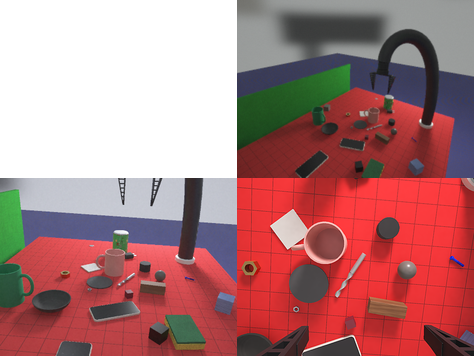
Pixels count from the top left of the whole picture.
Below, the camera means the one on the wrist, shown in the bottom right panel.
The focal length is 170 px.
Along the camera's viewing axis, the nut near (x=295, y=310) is 41.9 centimetres out.
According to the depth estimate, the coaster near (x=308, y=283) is 41.1 centimetres from the camera.
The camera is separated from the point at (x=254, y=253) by 40.4 centimetres.
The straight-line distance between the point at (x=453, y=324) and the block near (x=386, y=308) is 19.0 centimetres.
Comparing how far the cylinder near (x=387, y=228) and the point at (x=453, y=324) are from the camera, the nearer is the cylinder near (x=387, y=228).
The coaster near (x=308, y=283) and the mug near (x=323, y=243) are 10.5 centimetres apart.
